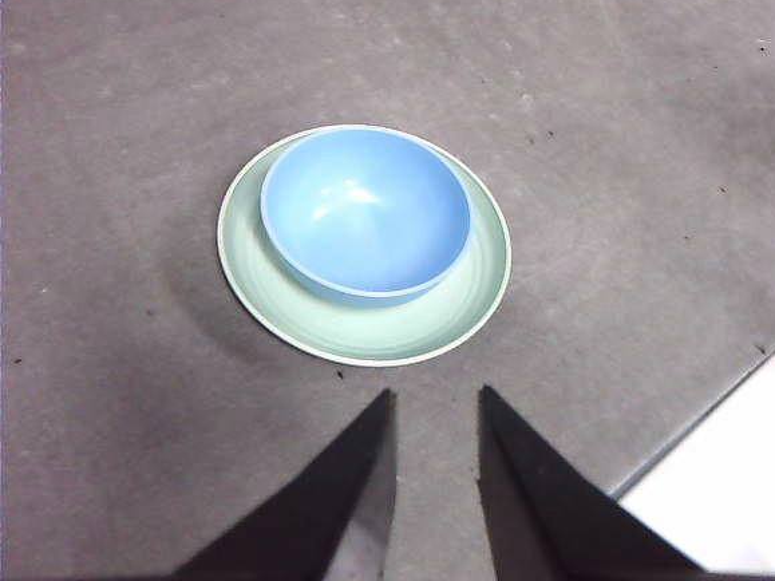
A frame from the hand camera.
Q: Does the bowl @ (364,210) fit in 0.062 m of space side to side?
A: No
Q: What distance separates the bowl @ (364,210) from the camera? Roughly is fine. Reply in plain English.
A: The bowl @ (364,210) appears at a camera distance of 0.45 m.
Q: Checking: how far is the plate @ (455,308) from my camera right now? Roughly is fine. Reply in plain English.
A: The plate @ (455,308) has a depth from the camera of 0.41 m.
